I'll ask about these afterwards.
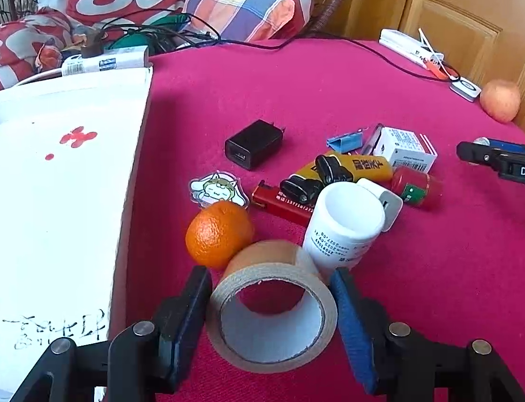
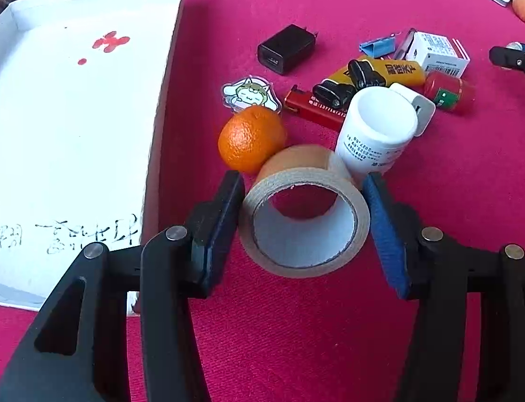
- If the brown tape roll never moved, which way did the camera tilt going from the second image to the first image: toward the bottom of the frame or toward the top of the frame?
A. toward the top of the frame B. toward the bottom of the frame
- A.
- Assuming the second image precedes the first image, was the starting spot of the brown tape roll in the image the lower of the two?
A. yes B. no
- B.
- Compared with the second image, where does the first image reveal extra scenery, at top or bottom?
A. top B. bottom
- A.
